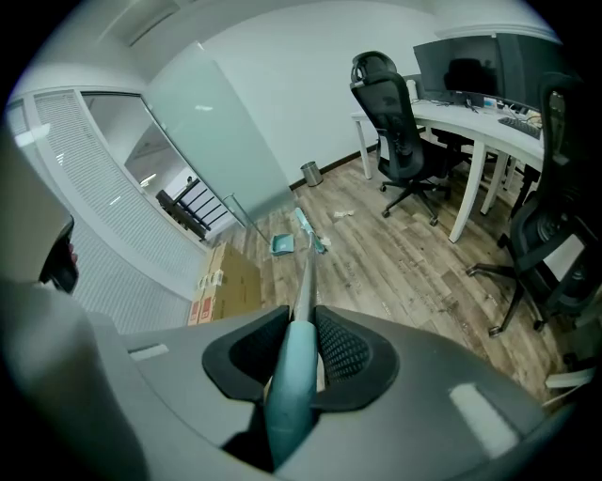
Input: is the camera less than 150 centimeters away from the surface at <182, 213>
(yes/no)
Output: no
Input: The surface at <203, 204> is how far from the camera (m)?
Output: I'd say 2.207 meters.
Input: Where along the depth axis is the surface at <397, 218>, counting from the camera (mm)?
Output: About 1041 millimeters.
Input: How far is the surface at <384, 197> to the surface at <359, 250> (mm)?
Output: Estimated: 650 millimeters.
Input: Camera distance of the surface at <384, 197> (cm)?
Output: Depth: 125.5 centimeters.
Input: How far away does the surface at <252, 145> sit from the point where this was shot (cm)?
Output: 143.0 centimeters from the camera.
